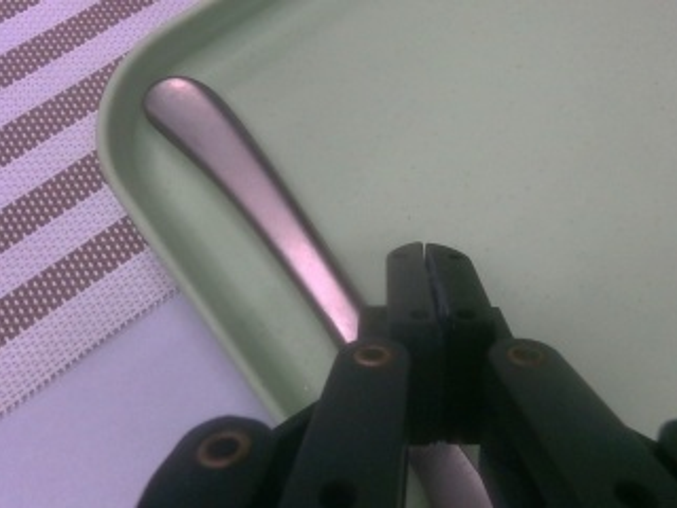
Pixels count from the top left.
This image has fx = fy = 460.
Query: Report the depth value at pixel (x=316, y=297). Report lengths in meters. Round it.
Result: 0.12 meters.
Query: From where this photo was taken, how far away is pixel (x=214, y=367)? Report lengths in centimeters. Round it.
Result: 12 centimeters.
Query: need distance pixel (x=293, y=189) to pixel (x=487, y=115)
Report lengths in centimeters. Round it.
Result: 6 centimeters.
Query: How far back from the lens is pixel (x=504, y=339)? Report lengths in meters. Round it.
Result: 0.08 meters.
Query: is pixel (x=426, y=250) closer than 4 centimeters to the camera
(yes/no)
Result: No.
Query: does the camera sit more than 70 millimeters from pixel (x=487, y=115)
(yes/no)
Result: Yes.
